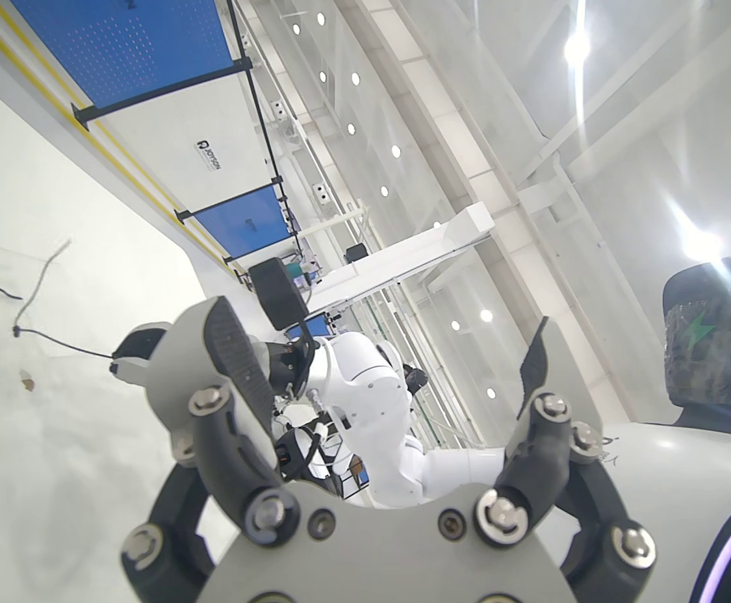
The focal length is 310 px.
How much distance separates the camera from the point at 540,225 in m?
3.682

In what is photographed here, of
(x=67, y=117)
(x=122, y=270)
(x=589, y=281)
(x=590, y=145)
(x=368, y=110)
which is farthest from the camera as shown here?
(x=368, y=110)

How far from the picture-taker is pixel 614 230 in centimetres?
294.4

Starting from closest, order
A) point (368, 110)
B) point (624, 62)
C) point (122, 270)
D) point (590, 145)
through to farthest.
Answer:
point (122, 270) → point (624, 62) → point (590, 145) → point (368, 110)

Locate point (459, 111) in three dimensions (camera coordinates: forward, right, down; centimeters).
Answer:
(414.1, 127.0, -260.4)

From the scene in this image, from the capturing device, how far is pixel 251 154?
9.352 ft

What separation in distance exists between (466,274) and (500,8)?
3436 mm

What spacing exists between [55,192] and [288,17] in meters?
6.813

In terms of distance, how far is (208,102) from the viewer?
223.0cm

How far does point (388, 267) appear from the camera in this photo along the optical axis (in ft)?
13.876

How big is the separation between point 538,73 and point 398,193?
8.966 feet

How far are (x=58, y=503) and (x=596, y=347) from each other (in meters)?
4.556

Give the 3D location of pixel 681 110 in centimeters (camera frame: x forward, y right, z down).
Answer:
(209.7, 249.2, -153.3)

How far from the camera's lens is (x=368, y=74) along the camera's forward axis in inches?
191.05

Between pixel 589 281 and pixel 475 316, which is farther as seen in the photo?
pixel 475 316

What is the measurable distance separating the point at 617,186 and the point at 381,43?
3881 millimetres

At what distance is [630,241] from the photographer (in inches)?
111.82

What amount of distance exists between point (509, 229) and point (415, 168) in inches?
78.42

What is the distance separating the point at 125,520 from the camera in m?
0.270

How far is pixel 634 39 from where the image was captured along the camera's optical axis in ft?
7.175

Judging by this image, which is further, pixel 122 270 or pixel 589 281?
pixel 589 281

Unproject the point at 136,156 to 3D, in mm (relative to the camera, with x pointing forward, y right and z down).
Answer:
(2384, -1724, -1092)

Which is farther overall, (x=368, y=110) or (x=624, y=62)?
(x=368, y=110)
